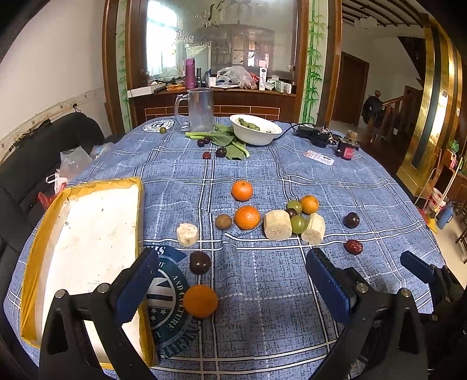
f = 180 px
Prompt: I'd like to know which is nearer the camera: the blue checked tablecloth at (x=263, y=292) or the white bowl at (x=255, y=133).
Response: blue checked tablecloth

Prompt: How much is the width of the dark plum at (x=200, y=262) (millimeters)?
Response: 25

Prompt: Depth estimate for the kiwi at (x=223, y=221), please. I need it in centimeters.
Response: 24.1

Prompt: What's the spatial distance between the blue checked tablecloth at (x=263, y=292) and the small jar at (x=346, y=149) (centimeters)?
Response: 48.4

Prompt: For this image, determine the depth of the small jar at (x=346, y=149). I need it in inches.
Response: 17.9

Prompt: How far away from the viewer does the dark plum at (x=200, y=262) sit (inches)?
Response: 7.7

